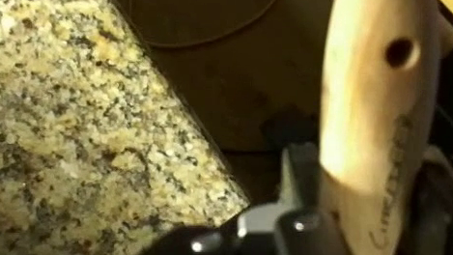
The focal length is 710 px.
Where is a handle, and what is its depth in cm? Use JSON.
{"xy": [383, 35], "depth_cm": 13.6}
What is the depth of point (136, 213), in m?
0.421
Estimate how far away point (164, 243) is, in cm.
12.1
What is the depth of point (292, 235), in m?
0.124
